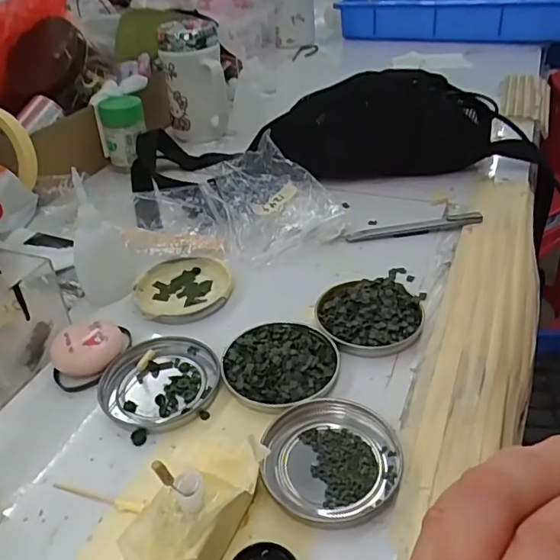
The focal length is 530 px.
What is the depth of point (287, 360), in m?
0.359
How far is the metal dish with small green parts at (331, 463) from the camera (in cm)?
30.7
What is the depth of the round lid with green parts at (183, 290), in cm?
44.5
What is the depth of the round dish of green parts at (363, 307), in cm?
40.4
